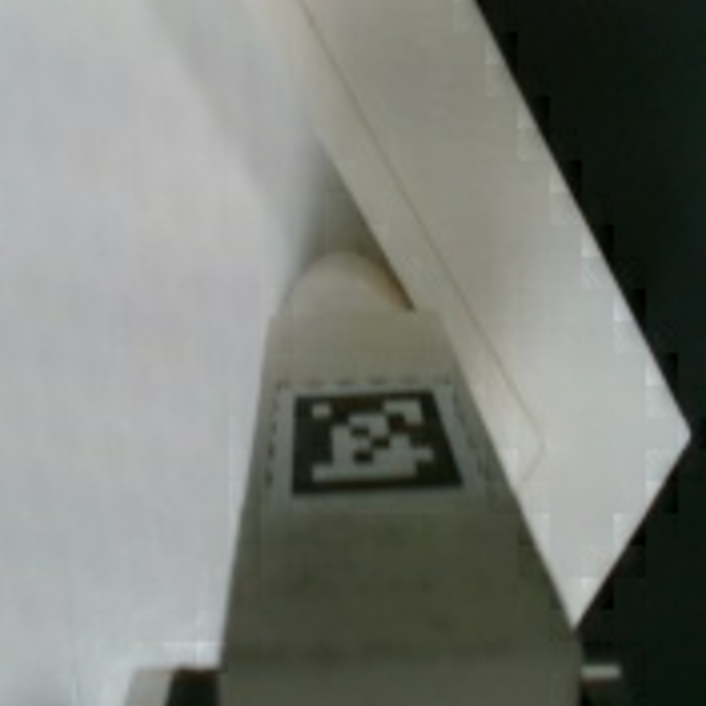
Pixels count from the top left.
[INFO] the spot at pixel column 563, row 162 camera depth: 140 mm
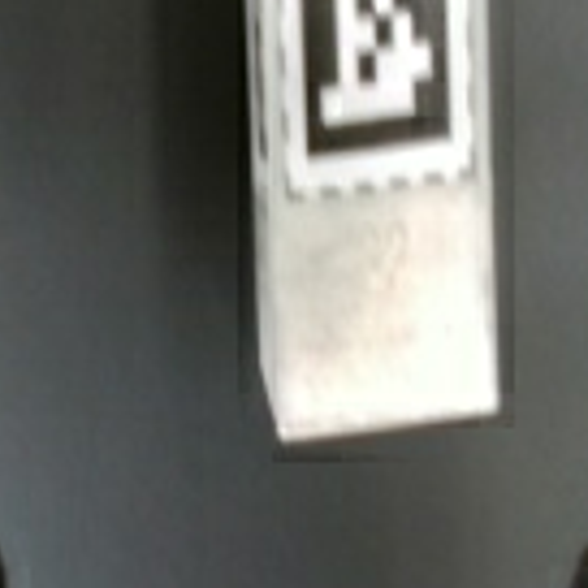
[INFO] the spot at pixel column 499, row 49 camera depth: 123 mm
